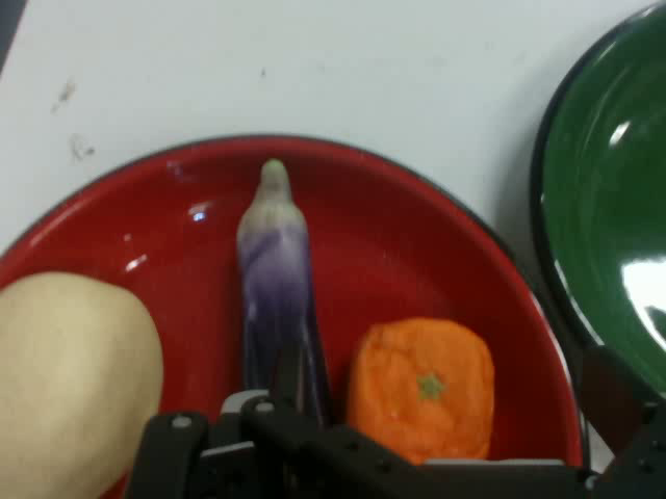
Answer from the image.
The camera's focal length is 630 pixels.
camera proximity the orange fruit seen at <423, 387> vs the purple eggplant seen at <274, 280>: orange fruit
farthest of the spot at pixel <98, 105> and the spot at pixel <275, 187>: spot at pixel <98, 105>
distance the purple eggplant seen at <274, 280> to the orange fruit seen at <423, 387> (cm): 7.2
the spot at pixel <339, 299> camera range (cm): 27.1
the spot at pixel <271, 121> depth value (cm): 31.3
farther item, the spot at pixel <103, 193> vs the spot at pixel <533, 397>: spot at pixel <103, 193>
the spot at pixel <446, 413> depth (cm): 20.2
